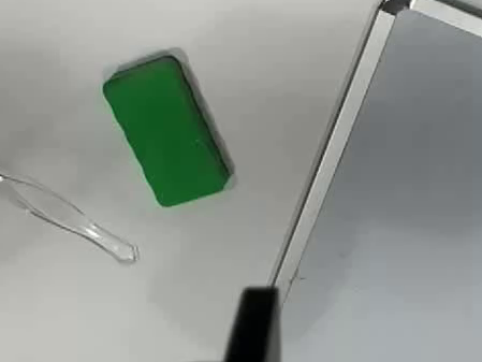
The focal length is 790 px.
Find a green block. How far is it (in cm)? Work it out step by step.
Location: (150, 98)
Edges: (136, 65), (197, 197)
Span in pixels = √((197 - 136)² + (197 - 65)²) = 145 px
True span ≈ 10.3 cm
Depth = focal length · true span / span in pixels = 790 · 10.3 / 145 = 56.1 cm
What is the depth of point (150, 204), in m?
0.608
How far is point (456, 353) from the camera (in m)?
0.651
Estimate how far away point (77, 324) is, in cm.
66.5
